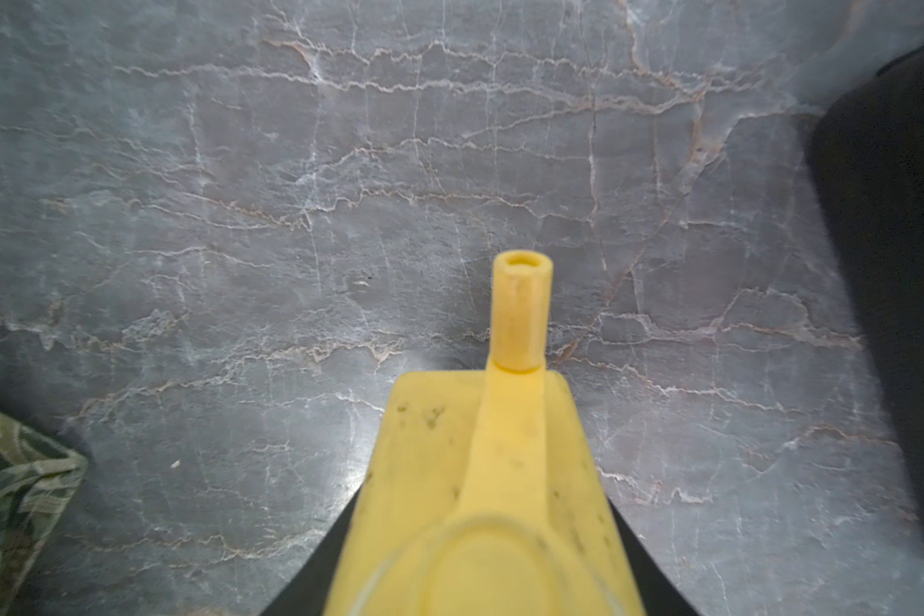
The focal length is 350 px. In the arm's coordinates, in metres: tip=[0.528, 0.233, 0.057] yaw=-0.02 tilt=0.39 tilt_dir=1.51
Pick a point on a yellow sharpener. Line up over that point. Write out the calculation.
Yellow sharpener: at (539, 546)
Spot straight below the gripper: (485, 434)
Gap right in the image ~ 0.008 m
Gap up in the image ~ 0.019 m (measured parallel to the ground, though from here the point appears below the landing spot)
Image right, in the arm's axes = (cos(yaw), sin(yaw)) = (cos(-0.02), sin(-0.02)) = (1.000, -0.020)
Image up, in the arm's axes = (-sin(yaw), cos(yaw)) = (0.020, 1.000)
Move = gap right * image right + gap up * image up = 0.008 * (1.000, -0.020) + 0.019 * (0.020, 1.000) = (0.008, 0.019) m
Goal = tip + move = (0.528, 0.233) + (0.008, 0.019) = (0.536, 0.252) m
Length of the move = sqrt(0.008**2 + 0.019**2) = 0.021 m
Lined up before the move (within 0.02 m)? 0.021 >= 0.02, so no
